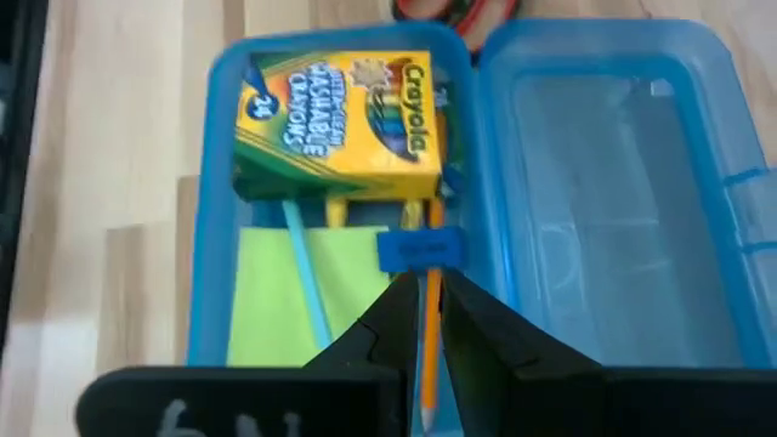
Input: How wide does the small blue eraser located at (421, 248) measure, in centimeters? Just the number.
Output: 2.0
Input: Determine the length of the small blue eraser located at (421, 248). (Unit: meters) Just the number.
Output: 0.042
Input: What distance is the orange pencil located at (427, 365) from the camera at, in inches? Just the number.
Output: 7.4
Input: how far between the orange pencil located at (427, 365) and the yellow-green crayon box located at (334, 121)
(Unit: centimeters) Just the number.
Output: 12.4
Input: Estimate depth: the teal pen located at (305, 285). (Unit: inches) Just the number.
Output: 7.4
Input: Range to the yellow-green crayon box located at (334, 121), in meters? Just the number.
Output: 0.184
